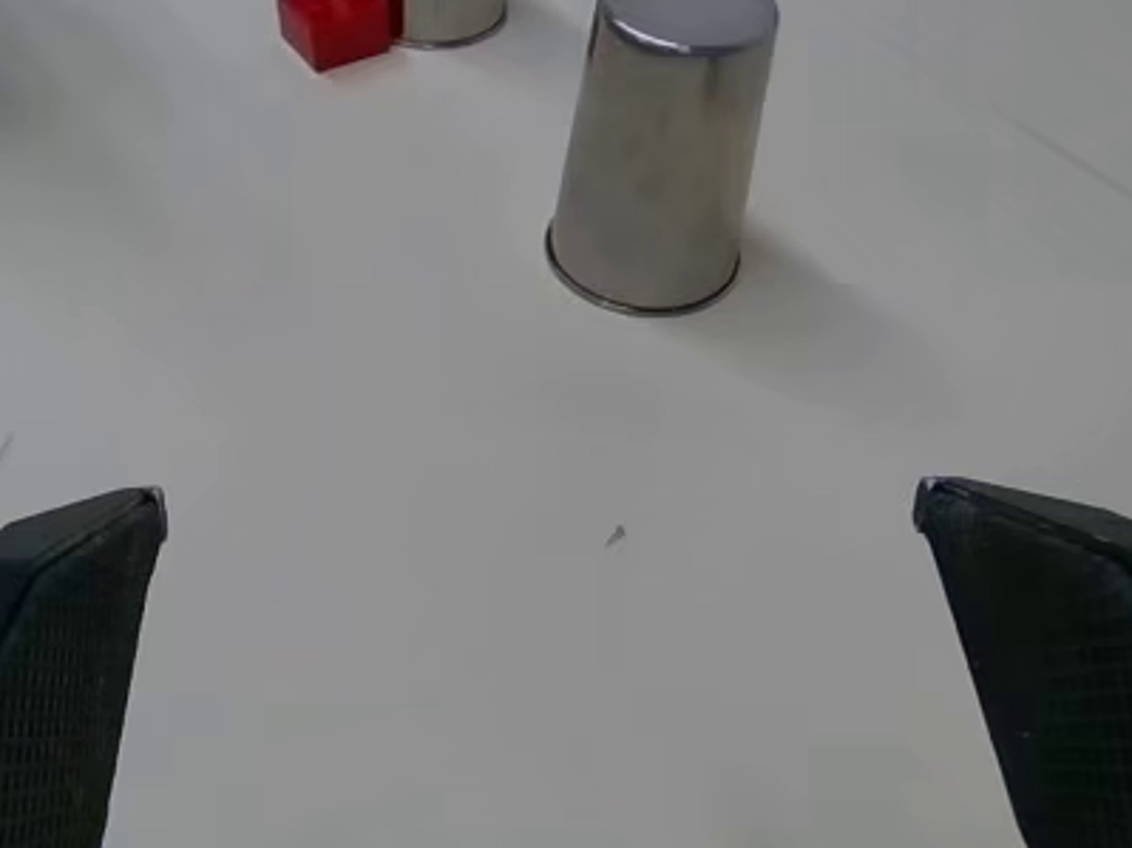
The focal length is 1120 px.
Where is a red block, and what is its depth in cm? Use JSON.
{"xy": [336, 21], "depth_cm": 38.6}
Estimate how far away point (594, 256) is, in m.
0.310
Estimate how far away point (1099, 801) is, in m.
0.076
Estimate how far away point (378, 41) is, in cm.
39.8
